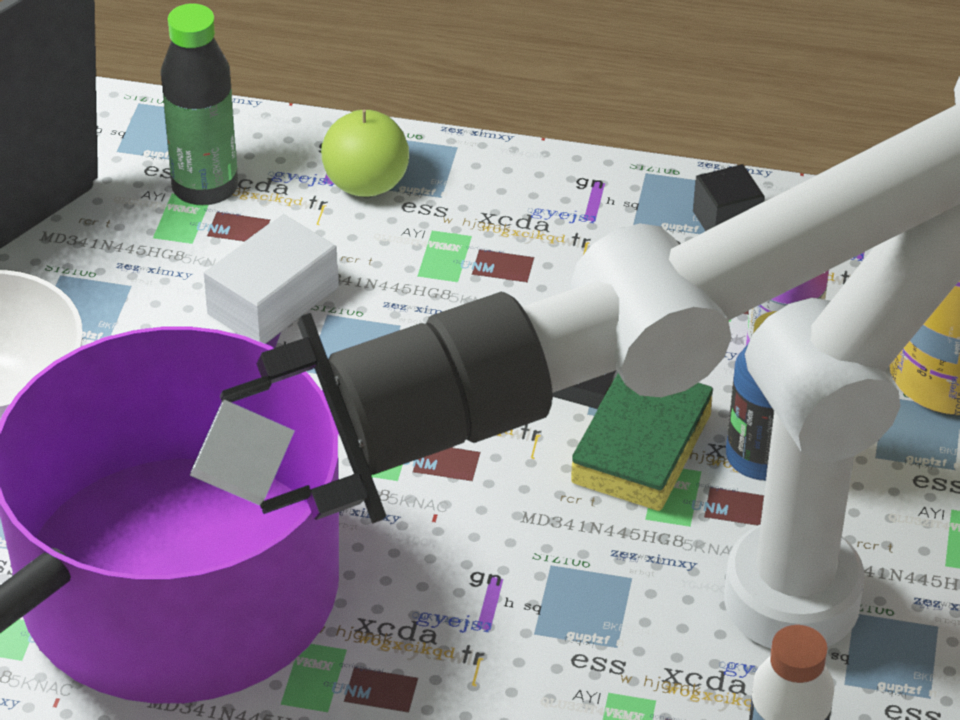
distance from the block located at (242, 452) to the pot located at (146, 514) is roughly 1.1 feet
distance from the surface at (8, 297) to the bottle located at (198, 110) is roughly 0.6 feet
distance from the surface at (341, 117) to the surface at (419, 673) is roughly 1.5 feet
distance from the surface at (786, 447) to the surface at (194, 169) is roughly 1.8 feet
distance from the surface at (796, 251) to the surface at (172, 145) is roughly 2.0 feet
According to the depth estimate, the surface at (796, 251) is 4.6 feet from the camera.
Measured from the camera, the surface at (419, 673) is 5.3 feet away.
